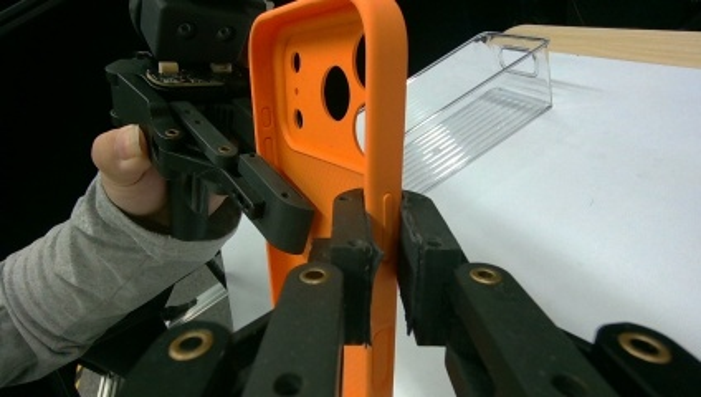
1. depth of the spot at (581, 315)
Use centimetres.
22.3 cm
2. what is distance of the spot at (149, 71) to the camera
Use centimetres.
17.2 cm
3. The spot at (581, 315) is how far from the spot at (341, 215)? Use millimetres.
212 mm
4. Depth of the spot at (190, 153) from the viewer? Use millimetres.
149 mm
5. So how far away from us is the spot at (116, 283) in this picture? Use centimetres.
27.3 cm
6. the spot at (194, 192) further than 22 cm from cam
No
